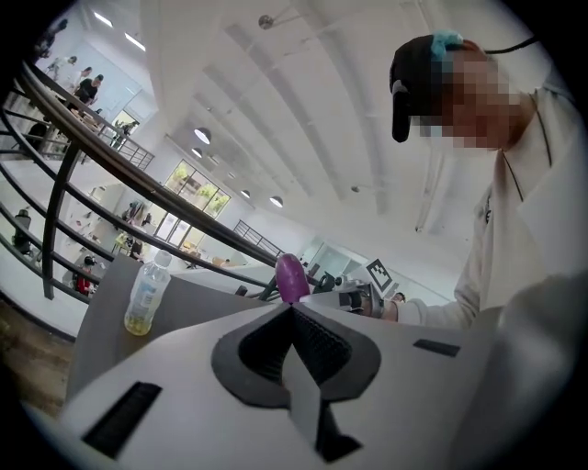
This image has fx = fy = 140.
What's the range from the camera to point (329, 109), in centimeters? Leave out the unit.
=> 180.8
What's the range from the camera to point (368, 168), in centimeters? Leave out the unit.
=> 246.1
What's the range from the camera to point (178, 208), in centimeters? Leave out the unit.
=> 44.9
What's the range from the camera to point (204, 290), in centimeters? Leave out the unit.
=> 48.5
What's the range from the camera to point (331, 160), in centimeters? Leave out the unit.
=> 278.5
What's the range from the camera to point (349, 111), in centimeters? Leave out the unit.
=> 168.0
